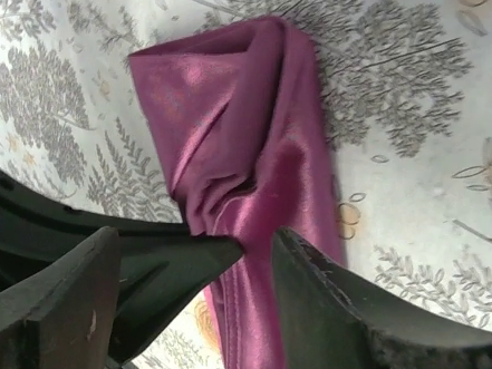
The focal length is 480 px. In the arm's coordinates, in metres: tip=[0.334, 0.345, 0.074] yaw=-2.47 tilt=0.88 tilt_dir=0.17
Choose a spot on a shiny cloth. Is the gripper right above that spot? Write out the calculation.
Shiny cloth: pixel (223, 81)
Spot straight below the gripper: (310, 173)
Offset right in the picture: about -0.040 m
Offset up in the picture: about 0.029 m
Picture right, in the arm's axes = (cos(yaw), sin(yaw)) = (cos(-2.47), sin(-2.47)) = (-0.783, -0.622)
Picture up, in the arm's axes = (-sin(yaw), cos(yaw)) = (0.622, -0.783)
Move = offset right * picture right + offset up * picture up = -0.040 * (-0.783, -0.622) + 0.029 * (0.622, -0.783) = (0.049, 0.002) m
Goal = tip + move = (0.334, 0.345) + (0.049, 0.002) = (0.383, 0.347) m
Distance to move = sqrt(0.049^2 + 0.002^2) = 0.049 m
Lined up (within 0.02 m)? 0.049 >= 0.02, so no
